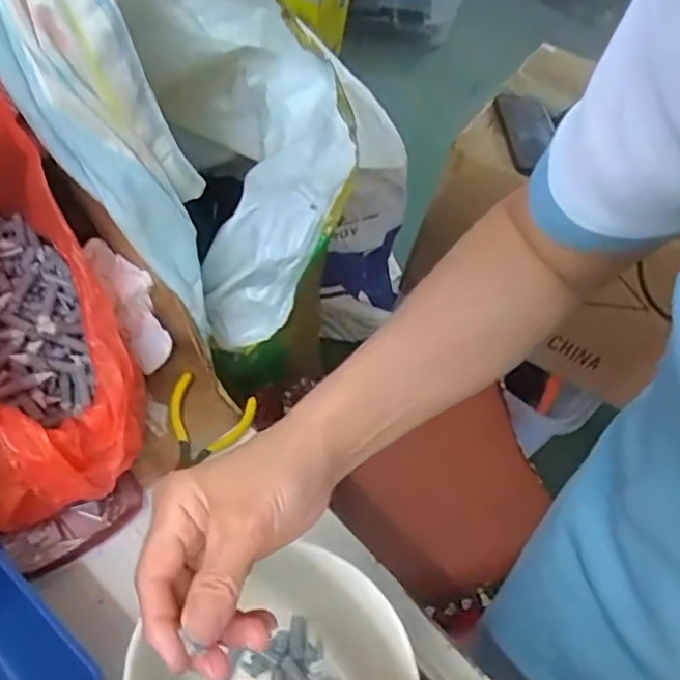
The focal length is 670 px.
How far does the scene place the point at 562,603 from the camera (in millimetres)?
537

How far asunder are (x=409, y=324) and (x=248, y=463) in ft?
0.383

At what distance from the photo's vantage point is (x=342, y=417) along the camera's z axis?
318 millimetres

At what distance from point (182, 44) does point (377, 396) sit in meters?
0.664

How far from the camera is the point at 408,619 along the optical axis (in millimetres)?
490

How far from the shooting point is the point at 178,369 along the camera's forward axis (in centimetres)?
57.4

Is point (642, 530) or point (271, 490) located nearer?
point (271, 490)

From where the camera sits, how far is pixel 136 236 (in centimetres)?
52.6

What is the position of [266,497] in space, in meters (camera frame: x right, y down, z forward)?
(-0.032, 0.068, 0.281)

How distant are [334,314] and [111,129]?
0.889 m

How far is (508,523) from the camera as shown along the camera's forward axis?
1.190 m

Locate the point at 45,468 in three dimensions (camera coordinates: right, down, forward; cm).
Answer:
(-18.7, 8.1, 39.5)

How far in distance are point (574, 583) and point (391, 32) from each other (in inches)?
82.71

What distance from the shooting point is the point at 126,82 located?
1.548 feet

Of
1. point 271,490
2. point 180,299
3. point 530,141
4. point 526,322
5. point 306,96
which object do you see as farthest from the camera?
point 530,141

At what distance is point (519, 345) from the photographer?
0.394m

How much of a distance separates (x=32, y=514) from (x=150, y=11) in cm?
58.9

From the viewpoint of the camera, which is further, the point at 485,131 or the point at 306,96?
the point at 485,131

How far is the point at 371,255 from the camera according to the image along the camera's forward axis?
1150 millimetres

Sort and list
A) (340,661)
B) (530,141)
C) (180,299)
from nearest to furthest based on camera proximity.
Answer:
(340,661)
(180,299)
(530,141)

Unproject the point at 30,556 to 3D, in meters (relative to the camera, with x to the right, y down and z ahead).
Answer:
(-0.232, 0.162, 0.460)

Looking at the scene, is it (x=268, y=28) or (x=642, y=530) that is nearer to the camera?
(x=642, y=530)

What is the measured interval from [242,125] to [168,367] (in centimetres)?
40.9
